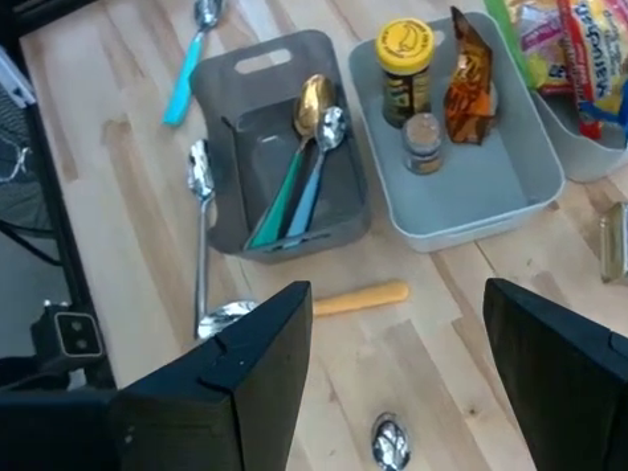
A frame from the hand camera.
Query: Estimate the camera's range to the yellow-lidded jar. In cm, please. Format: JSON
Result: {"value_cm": 34.6}
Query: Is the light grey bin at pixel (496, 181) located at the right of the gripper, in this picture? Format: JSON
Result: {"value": true}
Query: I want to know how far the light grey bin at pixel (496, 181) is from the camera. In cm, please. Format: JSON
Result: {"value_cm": 41.6}
